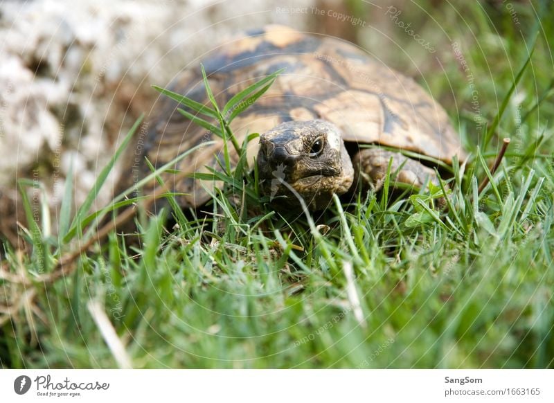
The distance between the camera and the grass blade near 104,175 comes out to 31.8 cm.
